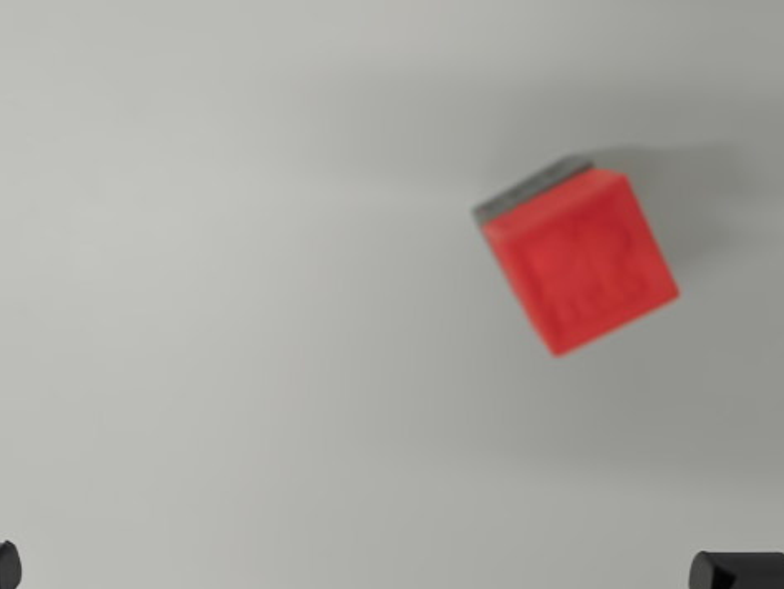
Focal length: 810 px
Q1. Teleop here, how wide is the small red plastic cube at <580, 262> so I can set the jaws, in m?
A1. ~0.060 meters

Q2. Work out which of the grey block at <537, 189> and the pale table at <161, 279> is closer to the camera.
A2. the grey block

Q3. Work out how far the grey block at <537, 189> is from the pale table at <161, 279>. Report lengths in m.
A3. ~0.205 meters

